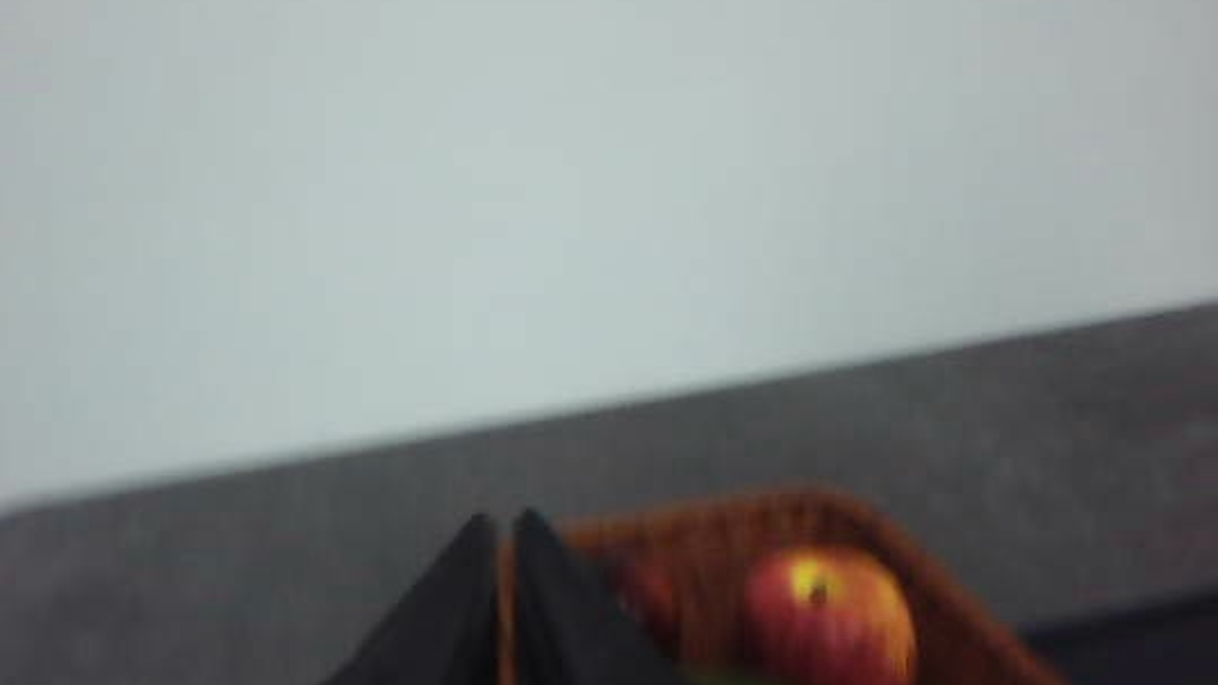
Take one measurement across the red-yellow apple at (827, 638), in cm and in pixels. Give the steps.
Real size: about 6.2 cm
Edges: (790, 683), (885, 570)
Size in the image = sqrt((885 - 790)^2 + (683 - 570)^2) = 148 px
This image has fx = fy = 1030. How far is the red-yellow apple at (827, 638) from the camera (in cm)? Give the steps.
Distance from the camera = focal length * real size / size in the image = 1030 * 6.2 / 148 = 43.1 cm
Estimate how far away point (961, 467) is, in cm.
66.7
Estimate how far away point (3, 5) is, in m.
0.66
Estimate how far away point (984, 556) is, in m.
0.57
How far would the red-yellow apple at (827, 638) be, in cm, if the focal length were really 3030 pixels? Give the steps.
Distance from the camera = focal length * real size / size in the image = 3030 * 6.2 / 148 = 126.9 cm
